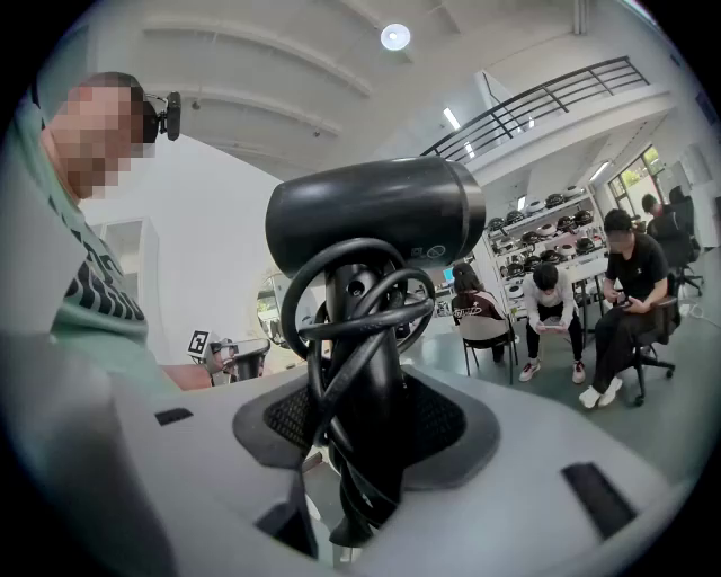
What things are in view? Hair dryer, cord, people, chairs, shelves, railing, ceiling light
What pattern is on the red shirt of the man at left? His shirt is light green, not red, with dark lettering
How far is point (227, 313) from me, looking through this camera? Maybe 90.3 cm.
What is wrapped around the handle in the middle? A black cord
